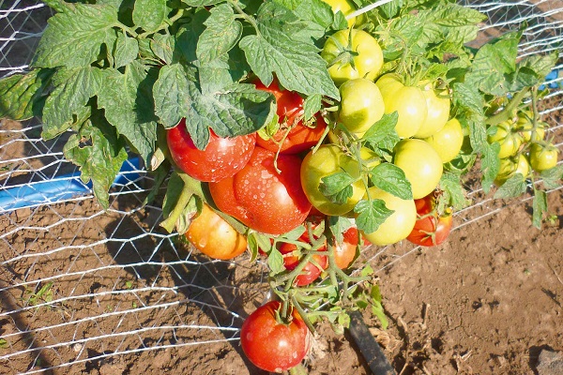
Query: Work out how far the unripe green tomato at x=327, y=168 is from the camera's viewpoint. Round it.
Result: Roughly 67 centimetres
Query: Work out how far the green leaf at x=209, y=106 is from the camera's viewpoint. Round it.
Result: Roughly 65 centimetres
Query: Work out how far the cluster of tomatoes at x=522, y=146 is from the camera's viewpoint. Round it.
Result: Roughly 97 centimetres
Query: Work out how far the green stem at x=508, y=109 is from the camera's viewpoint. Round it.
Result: Roughly 89 centimetres
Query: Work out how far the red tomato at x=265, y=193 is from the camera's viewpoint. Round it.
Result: Roughly 71 centimetres
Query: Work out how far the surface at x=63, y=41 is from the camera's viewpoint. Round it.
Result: Roughly 63 centimetres
